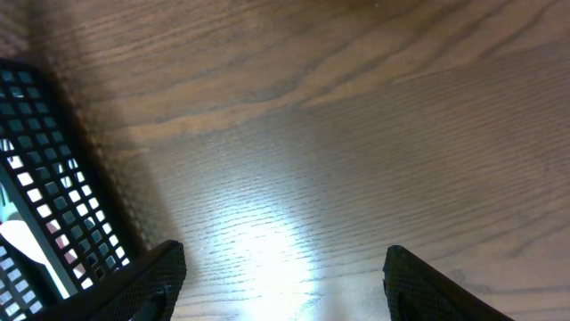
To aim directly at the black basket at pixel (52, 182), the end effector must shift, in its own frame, down.
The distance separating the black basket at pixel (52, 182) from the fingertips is 0.207 meters.
